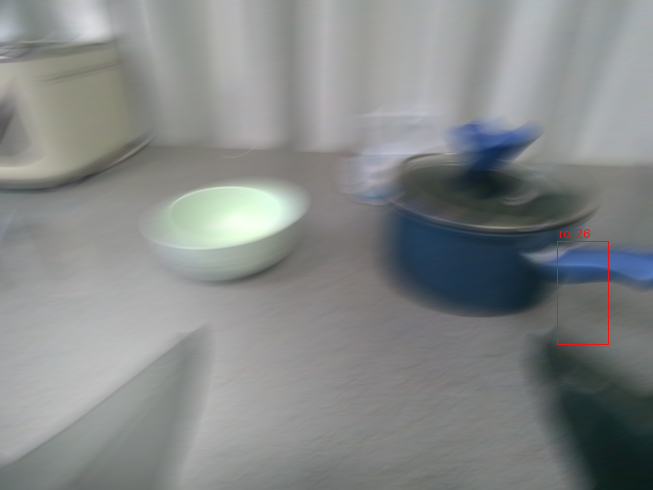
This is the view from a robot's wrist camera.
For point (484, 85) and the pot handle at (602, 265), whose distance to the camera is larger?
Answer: point (484, 85)
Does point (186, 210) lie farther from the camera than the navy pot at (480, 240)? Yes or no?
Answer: Yes
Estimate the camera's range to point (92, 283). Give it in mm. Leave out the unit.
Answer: 389
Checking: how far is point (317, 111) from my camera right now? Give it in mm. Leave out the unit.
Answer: 715
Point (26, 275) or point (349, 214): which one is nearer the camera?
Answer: point (26, 275)
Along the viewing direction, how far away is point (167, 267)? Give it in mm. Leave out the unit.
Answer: 410
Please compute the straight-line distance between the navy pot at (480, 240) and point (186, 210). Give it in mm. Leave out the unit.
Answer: 286
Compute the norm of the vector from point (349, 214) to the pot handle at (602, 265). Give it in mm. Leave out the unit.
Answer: 298
